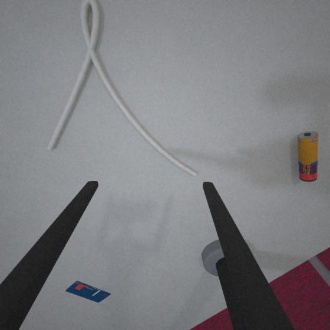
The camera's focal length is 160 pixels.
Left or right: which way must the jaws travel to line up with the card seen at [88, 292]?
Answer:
left
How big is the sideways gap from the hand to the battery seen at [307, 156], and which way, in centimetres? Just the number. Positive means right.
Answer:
18.3
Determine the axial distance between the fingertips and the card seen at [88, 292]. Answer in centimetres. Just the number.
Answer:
7.6
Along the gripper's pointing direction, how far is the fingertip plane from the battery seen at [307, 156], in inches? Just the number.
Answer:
3.0
